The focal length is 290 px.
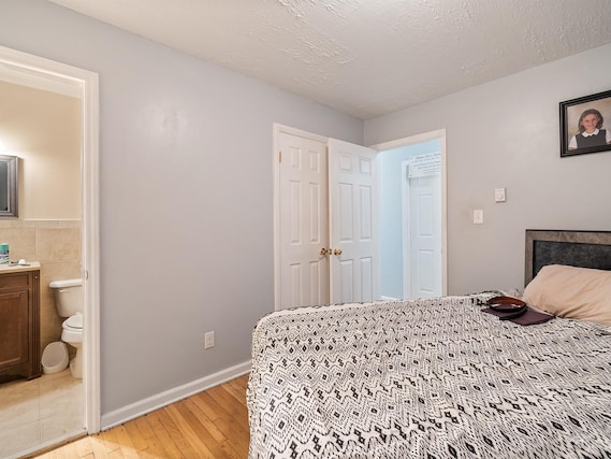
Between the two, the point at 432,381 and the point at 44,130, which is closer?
the point at 432,381

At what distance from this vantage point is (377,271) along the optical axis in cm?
344

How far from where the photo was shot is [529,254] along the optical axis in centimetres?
224

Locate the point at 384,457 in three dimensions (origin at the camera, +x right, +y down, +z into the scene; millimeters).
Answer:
(184, 524, 659)

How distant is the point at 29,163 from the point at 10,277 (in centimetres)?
111

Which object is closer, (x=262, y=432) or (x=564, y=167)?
(x=262, y=432)

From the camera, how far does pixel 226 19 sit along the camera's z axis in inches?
70.3

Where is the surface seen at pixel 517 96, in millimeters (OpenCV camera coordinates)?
(1773, -1112, 2344)

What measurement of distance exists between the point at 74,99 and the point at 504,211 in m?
4.24

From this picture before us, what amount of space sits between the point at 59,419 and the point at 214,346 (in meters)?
1.00

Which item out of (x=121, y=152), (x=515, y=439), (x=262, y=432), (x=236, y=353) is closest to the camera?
(x=515, y=439)

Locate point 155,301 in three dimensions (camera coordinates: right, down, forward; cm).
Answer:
(-103, 50, 205)

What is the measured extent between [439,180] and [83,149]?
152 inches

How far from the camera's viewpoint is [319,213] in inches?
119

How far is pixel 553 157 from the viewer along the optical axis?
2163 mm

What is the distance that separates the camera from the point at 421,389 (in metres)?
0.90

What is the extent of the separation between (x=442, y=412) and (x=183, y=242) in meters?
1.93

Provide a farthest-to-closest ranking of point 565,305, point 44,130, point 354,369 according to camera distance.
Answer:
point 44,130, point 565,305, point 354,369

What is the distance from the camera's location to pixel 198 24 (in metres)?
1.84

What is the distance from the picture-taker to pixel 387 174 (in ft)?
14.9

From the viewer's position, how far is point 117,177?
1.90m

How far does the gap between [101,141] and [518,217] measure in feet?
10.2

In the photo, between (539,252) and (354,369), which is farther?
(539,252)
